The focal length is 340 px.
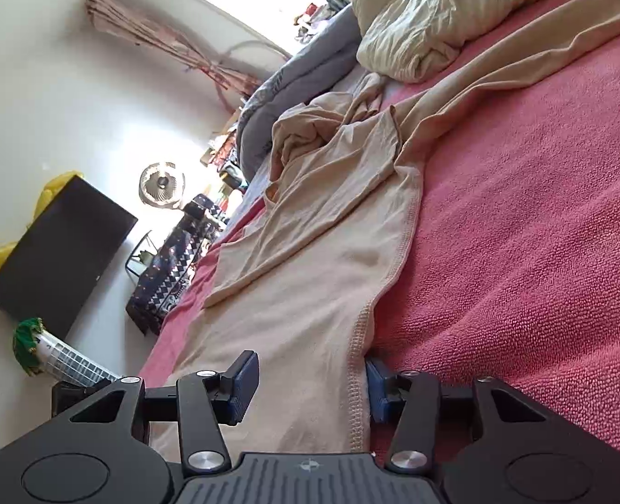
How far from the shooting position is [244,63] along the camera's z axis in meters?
2.42

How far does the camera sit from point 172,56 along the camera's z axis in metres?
2.33

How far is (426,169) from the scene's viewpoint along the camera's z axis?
0.24m

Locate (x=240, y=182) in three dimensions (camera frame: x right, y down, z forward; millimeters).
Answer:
(-428, -432, 2085)

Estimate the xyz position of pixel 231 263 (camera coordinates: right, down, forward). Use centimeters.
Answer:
(-12.3, 1.8, 53.6)

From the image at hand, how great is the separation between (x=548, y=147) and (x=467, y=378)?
0.13m

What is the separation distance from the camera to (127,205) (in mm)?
1923

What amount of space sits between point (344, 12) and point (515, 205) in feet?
3.23

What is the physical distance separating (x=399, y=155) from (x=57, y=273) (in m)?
1.81

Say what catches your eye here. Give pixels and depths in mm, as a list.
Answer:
- beige garment (325, 255): 279 mm
- cream pillow (417, 28): 405 mm
- pink bed cover (533, 236): 123 mm

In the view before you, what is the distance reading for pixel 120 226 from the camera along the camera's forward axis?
5.784 feet

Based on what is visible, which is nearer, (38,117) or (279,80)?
(279,80)

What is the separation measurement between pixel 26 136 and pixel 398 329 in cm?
253.1

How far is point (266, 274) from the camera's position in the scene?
1.227 feet

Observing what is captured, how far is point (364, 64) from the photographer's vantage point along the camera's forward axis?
25.65 inches

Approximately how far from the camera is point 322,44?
920 millimetres

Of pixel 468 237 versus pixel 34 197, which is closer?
pixel 468 237

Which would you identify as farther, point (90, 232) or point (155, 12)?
point (155, 12)
